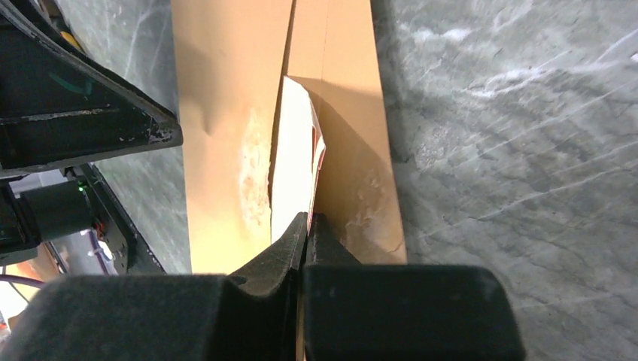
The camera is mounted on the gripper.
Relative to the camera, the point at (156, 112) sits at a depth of 18 cm.
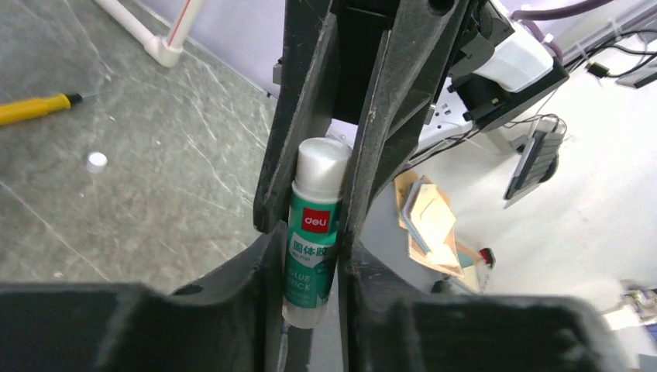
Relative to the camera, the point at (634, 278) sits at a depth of 173 cm.
